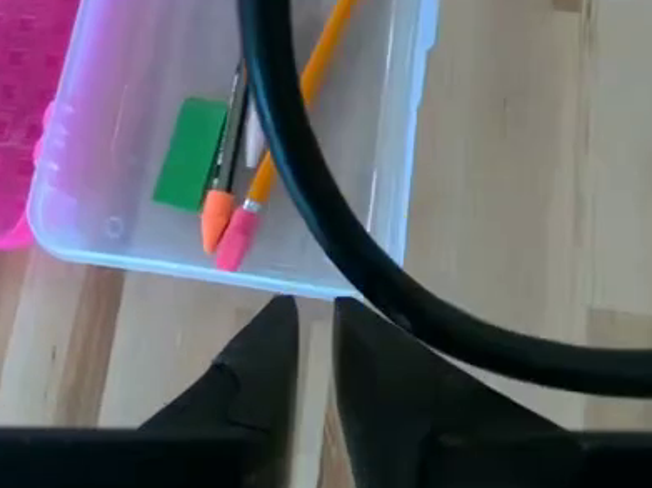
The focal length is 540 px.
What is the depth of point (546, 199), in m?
0.215
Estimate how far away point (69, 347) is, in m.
0.220
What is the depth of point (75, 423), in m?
0.213
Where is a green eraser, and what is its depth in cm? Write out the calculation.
Pixel: (200, 117)
Edge pixels: (175, 206), (208, 101)
Size in the image = sqrt((208 - 175)^2 + (206 - 101)^2) = 110 px
Real size: about 4.7 cm
Distance from the camera = focal length * real size / size in the image = 540 * 4.7 / 110 = 23.1 cm
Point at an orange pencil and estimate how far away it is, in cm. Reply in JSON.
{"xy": [239, 239], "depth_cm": 21.1}
